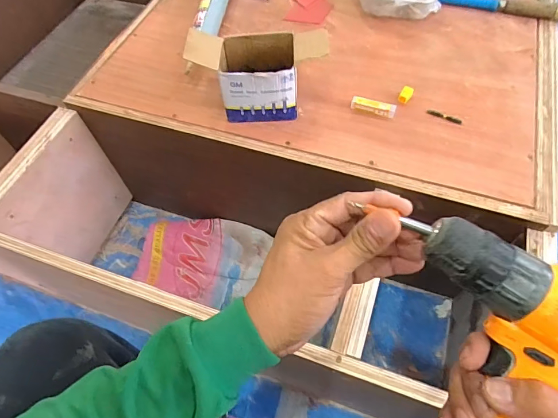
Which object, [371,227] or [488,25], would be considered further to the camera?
[488,25]

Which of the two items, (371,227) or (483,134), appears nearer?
(371,227)

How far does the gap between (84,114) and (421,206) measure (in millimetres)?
632

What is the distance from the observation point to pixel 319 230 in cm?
29.5

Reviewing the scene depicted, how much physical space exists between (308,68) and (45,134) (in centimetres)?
49.7

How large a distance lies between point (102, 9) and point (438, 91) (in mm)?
1243

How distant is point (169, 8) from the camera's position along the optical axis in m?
0.84

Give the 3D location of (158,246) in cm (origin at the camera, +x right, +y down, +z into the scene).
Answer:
(-27.8, 8.7, 88.7)

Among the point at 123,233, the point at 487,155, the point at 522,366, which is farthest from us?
the point at 123,233

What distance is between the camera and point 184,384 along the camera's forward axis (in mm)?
269

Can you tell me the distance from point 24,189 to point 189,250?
1.128 feet

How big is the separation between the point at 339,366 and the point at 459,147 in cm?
38.9

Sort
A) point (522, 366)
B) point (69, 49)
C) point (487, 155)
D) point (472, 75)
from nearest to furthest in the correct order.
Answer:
1. point (522, 366)
2. point (487, 155)
3. point (472, 75)
4. point (69, 49)

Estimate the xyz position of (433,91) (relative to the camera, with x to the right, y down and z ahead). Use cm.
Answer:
(28.2, -21.4, 69.8)

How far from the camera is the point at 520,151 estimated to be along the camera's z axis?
24.15 inches

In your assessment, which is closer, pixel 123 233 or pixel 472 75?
pixel 472 75

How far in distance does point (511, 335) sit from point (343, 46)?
0.67m

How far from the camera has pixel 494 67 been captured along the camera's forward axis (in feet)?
2.37

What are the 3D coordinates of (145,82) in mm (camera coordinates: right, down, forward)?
(-259, -246, 743)

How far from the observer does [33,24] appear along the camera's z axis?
131.5cm

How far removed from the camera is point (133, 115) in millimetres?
694

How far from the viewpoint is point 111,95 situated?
72.2 cm

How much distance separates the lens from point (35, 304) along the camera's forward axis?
0.86 metres
